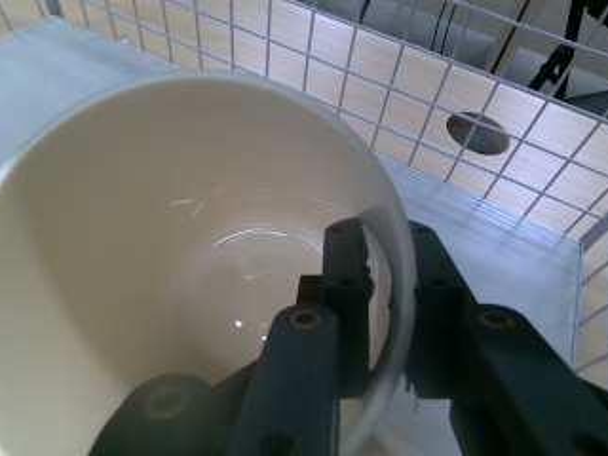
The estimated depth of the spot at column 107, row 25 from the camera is 13.2 in.
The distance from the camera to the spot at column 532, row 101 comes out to 13.4 in.
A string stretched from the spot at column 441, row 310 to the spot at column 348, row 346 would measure 0.7 in.
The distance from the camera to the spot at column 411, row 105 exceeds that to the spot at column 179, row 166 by 6.2 in.
